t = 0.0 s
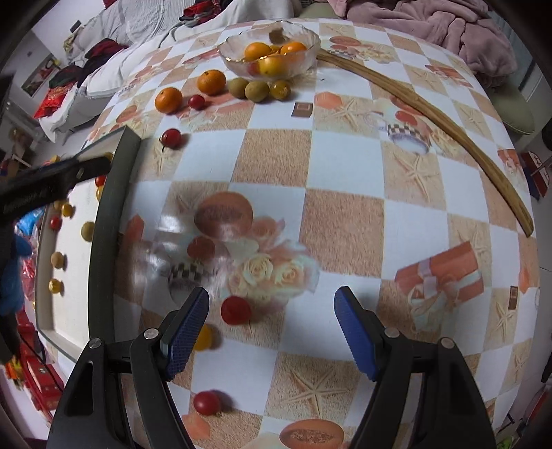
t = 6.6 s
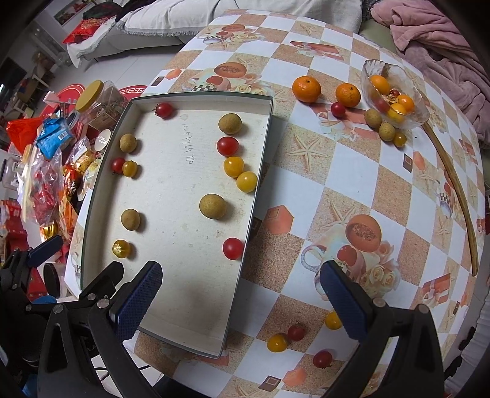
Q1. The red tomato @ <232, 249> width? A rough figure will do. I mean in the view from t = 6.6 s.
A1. about 2 cm

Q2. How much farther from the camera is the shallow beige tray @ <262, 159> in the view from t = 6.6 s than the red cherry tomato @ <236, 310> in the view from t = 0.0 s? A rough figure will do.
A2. 4 cm

